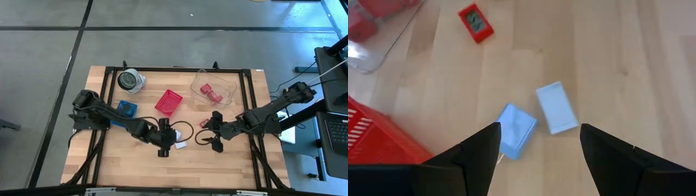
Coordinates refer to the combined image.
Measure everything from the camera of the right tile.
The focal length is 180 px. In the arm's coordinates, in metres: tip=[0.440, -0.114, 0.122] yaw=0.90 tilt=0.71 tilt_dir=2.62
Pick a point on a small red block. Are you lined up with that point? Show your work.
Small red block: at (475, 22)
Where the gripper would land if it went straight down: (544, 147)
Gap right in the picture ~ -0.102 m
Gap up in the picture ~ 0.197 m
Picture right, in the arm's axes = (cos(yaw), sin(yaw)) = (cos(0.90), sin(0.90)) = (0.622, 0.783)
Picture up, in the arm's axes = (-sin(yaw), cos(yaw)) = (-0.783, 0.622)
Move = gap right * picture right + gap up * picture up = -0.102 * (0.622, 0.783) + 0.197 * (-0.783, 0.622) = (-0.218, 0.043) m
New position = tip + move = (0.440, -0.114) + (-0.218, 0.043) = (0.222, -0.071) m
Length of the move = sqrt((-0.218)**2 + 0.043**2) = 0.222 m
Lined up (within 0.02 m)? 0.222 >= 0.02, so no
